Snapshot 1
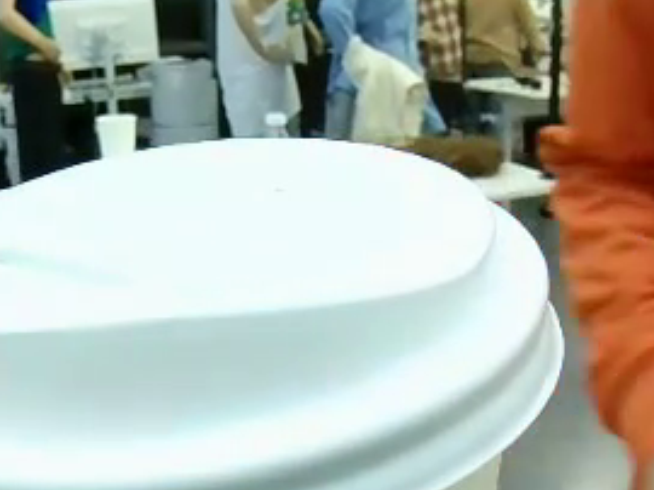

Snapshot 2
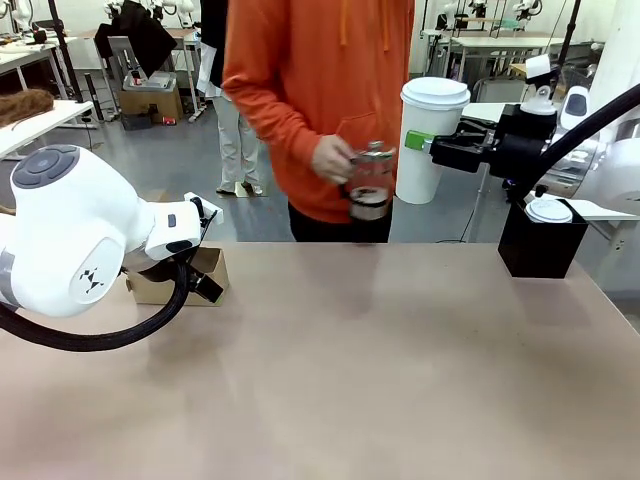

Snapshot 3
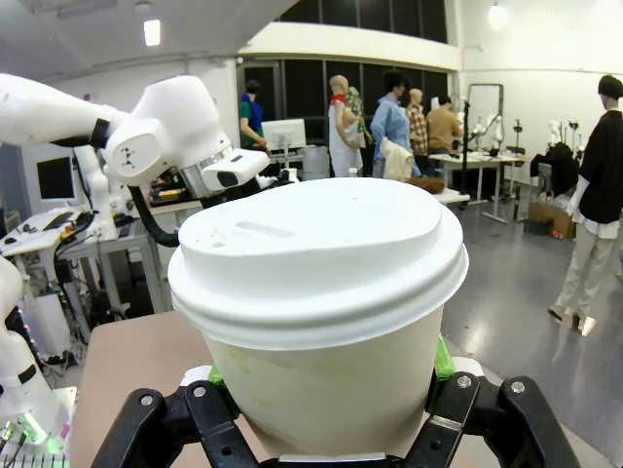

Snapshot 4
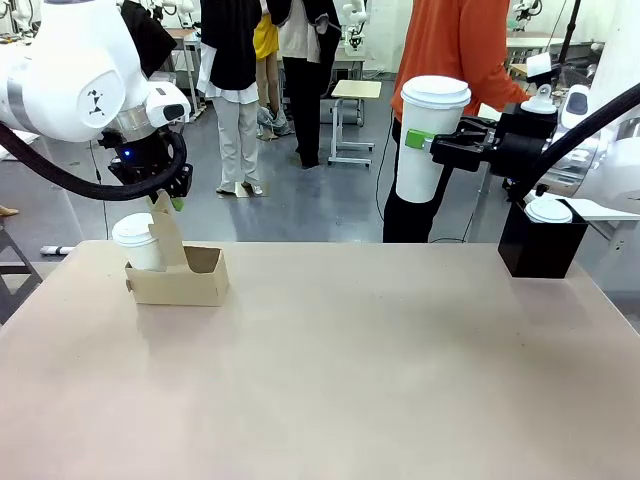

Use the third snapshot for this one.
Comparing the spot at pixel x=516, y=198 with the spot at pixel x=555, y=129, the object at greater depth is the spot at pixel x=516, y=198.
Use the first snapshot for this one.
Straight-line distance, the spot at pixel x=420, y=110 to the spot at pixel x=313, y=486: 9.6 feet.
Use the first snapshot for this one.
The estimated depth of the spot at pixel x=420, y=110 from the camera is 9.7 feet.
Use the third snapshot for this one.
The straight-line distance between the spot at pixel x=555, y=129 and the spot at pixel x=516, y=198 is 4.1 feet.
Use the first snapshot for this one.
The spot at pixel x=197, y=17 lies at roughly 21.2 feet from the camera.
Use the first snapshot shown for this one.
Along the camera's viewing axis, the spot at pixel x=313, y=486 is 0.2 feet out.
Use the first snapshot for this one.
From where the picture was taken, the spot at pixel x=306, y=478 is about 0.2 feet away.
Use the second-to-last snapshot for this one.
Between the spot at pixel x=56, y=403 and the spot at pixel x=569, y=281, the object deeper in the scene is the spot at pixel x=569, y=281.
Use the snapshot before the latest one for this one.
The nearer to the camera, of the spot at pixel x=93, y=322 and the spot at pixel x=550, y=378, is the spot at pixel x=550, y=378.
